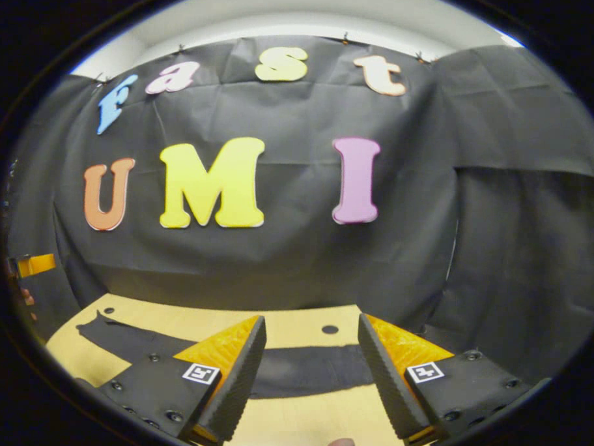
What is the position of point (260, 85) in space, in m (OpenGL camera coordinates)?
(-0.136, 0.537, -0.567)

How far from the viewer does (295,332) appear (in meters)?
0.543

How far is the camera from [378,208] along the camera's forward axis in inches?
24.80

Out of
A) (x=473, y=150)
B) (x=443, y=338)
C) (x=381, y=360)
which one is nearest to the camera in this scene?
(x=381, y=360)

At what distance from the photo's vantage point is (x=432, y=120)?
23.75 inches

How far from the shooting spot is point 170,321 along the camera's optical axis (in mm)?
536

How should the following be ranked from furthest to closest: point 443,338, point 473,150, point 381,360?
1. point 443,338
2. point 473,150
3. point 381,360

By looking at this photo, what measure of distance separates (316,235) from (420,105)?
2.346 feet

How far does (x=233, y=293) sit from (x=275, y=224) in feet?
0.979

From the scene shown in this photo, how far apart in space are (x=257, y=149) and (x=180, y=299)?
635 mm

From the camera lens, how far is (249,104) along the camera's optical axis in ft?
1.859

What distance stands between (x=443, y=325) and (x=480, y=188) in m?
0.657

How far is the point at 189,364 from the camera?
0.062 metres

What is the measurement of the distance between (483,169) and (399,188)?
1.219ft

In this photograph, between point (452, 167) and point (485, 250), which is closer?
point (485, 250)

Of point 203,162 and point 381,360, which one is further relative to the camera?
point 203,162

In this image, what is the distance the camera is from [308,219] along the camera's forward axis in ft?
1.984

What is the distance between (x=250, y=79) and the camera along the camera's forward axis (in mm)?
561

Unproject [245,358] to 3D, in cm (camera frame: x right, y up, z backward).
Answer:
(-2.7, -7.5, -8.0)

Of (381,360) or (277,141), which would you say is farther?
(277,141)

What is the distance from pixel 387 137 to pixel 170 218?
757 mm

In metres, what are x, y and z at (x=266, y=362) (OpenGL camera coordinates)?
(-0.078, -0.365, -0.385)

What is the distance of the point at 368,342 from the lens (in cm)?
9.8
